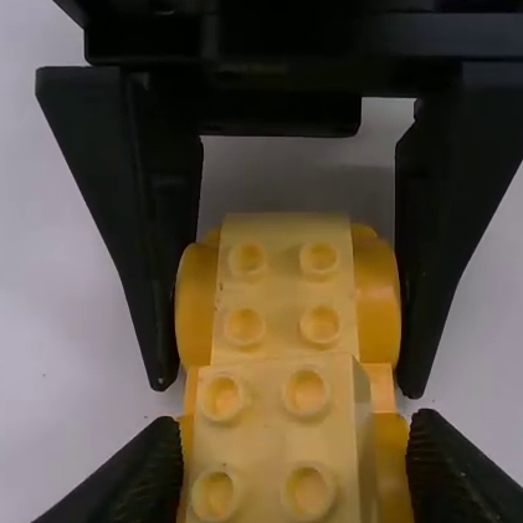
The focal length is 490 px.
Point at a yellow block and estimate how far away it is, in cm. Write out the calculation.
Pixel: (281, 465)
Edges: (191, 456), (374, 456)
Size in the image = 374 − 191 = 183 px
Physical size ≈ 3.5 cm
Distance from the camera = focal length × physical size / size in the image = 490 × 3.5 / 183 = 9.4 cm
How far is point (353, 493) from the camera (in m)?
0.085
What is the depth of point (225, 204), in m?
0.170
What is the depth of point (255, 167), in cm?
17.7
